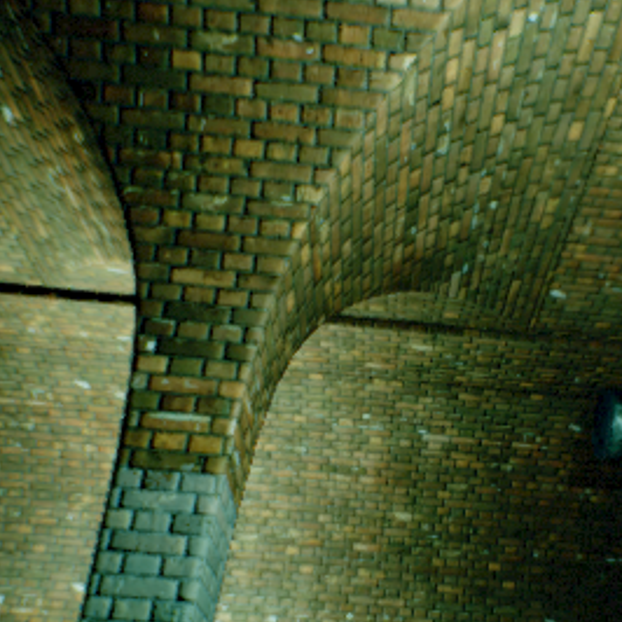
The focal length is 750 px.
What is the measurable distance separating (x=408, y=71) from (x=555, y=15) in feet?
2.90

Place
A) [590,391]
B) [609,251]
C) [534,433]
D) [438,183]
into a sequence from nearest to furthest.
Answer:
[438,183], [609,251], [590,391], [534,433]

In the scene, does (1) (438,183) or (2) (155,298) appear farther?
(1) (438,183)

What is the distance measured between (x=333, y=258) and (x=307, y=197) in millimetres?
524

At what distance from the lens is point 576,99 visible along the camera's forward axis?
4.45m

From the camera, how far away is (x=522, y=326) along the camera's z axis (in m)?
6.29

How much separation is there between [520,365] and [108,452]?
14.4ft

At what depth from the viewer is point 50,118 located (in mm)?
4804

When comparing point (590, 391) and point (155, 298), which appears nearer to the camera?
point (155, 298)

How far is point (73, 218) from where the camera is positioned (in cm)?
575

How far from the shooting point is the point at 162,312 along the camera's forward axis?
3.71m

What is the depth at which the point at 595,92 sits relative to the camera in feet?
14.5

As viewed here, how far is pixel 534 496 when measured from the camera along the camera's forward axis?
7580 millimetres

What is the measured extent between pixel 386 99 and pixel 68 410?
551cm

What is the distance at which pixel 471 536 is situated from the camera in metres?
7.66

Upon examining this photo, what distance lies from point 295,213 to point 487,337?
3103 millimetres

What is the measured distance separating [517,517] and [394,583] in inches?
59.7

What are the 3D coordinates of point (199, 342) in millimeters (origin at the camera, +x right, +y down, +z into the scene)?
(-488, 174, 3621)

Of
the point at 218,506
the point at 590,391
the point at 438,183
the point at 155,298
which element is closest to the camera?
the point at 218,506

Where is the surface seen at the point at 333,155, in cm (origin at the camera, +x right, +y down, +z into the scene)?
(14, -72, 384)

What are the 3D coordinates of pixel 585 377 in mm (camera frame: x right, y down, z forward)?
(2557, 621, 6618)

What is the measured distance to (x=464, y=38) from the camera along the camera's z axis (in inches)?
153
